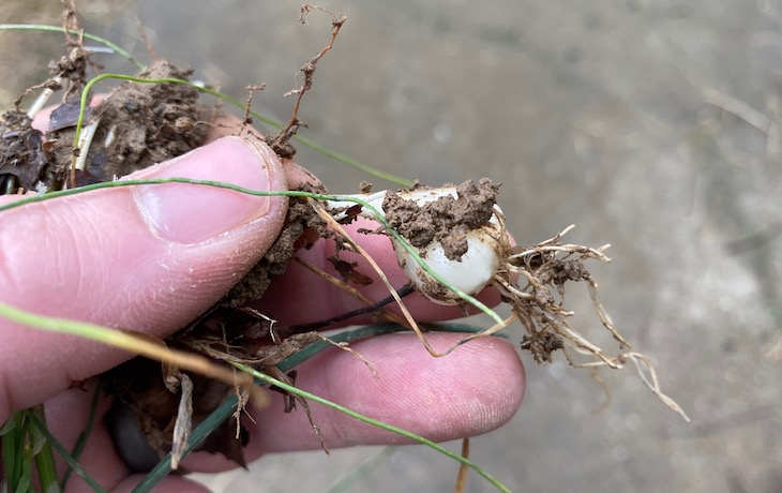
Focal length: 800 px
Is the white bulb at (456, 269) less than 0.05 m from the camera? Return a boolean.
False

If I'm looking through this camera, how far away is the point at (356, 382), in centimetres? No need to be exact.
~12 cm.

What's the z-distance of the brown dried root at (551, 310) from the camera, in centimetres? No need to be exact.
~10 cm.

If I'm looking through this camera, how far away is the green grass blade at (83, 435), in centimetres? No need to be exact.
~11 cm.

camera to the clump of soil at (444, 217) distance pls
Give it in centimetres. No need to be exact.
~10 cm.

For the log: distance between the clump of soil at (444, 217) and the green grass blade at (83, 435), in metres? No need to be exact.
~0.06 m.

